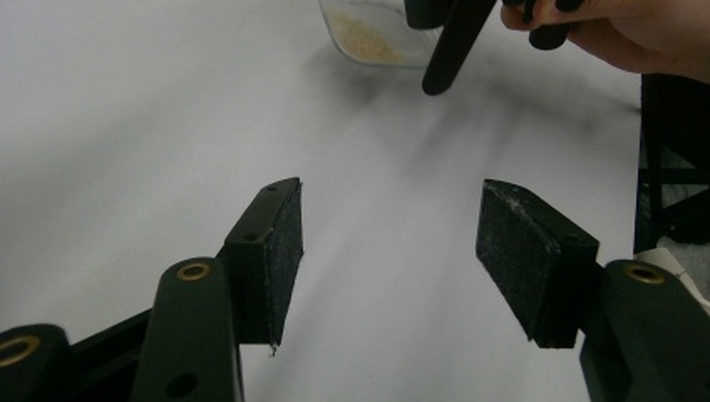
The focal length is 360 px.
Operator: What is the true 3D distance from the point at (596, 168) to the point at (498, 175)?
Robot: Somewhere around 93 millimeters.
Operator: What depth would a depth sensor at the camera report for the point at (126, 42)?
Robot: It's about 206 millimeters away.
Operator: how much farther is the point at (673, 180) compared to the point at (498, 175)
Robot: By about 880 millimeters.
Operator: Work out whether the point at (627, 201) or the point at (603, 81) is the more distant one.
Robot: The point at (603, 81) sits farther back.
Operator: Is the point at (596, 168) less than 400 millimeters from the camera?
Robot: yes
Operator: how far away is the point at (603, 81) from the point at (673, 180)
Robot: Roughly 1106 millimeters in a straight line.
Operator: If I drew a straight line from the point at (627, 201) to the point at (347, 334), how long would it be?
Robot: Roughly 232 millimeters.
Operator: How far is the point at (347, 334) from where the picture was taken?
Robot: 166 millimeters or so.
